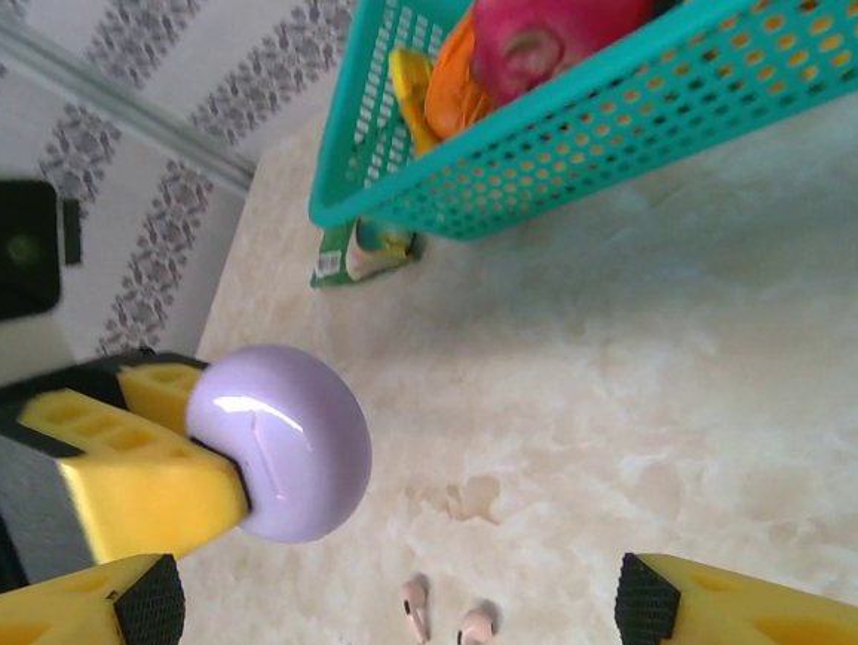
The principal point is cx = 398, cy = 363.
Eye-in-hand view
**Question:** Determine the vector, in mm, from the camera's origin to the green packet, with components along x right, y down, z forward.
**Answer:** -31, -90, 473

